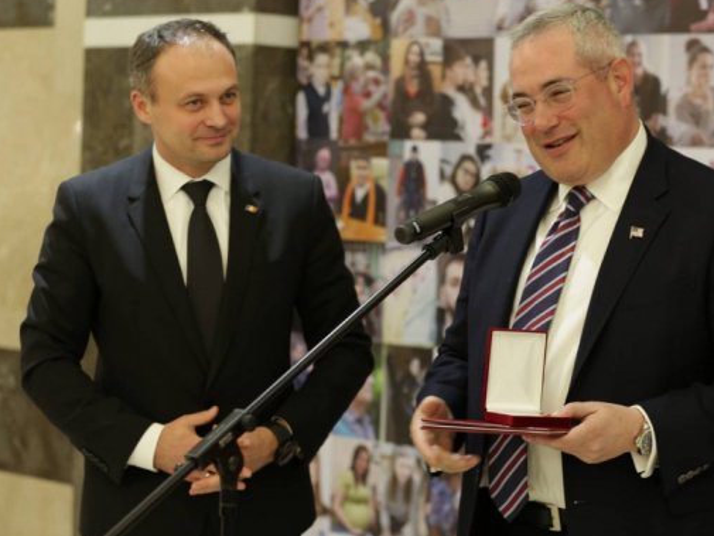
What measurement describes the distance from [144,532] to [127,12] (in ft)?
8.41

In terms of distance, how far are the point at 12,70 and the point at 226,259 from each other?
288cm

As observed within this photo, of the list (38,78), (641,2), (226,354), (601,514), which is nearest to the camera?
(601,514)

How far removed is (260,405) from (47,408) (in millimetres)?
1068

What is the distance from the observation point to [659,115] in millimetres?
4469

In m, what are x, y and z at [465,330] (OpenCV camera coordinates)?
(0.26, 0.15, 3.34)

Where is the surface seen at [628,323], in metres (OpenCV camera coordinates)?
(0.57, 0.12, 2.91)

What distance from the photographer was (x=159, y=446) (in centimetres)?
332

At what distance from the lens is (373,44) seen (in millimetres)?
5133

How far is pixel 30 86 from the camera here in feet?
19.6

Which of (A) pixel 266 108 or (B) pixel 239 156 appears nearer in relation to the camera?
(B) pixel 239 156

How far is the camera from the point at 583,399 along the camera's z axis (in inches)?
115

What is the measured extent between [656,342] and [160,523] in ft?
4.40

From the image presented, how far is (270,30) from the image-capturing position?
5.22m

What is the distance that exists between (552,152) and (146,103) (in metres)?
1.13

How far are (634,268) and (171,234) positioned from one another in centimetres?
121

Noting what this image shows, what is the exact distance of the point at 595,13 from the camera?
10.0 ft

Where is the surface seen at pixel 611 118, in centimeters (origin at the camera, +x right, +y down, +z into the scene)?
(55, -33, 302)

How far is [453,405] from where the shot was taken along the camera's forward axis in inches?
126

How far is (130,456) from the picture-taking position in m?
3.37

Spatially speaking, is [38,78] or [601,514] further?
[38,78]

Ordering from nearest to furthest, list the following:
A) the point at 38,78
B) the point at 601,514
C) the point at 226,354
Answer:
the point at 601,514 → the point at 226,354 → the point at 38,78
